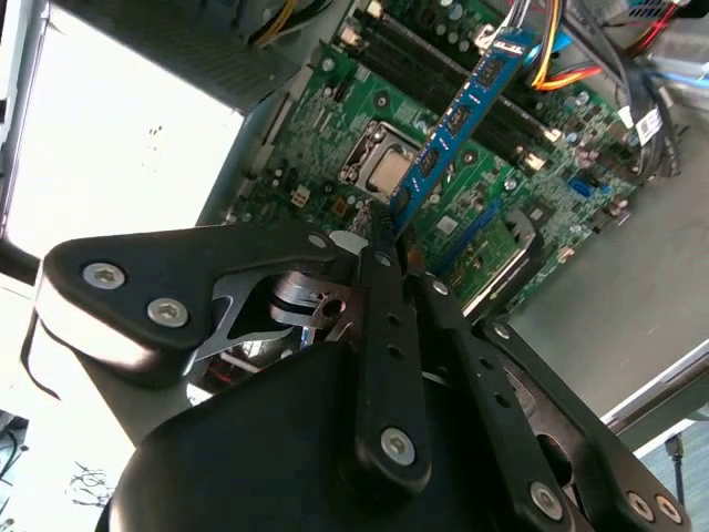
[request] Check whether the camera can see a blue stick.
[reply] Yep.
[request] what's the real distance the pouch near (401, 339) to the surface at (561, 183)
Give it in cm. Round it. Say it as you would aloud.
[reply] Can't see any pouch.
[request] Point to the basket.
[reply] Not in the image.
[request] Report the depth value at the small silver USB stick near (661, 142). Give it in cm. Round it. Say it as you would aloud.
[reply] Small silver USB stick not visible.
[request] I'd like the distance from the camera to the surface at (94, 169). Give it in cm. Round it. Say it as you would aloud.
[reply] Nineteen centimetres.
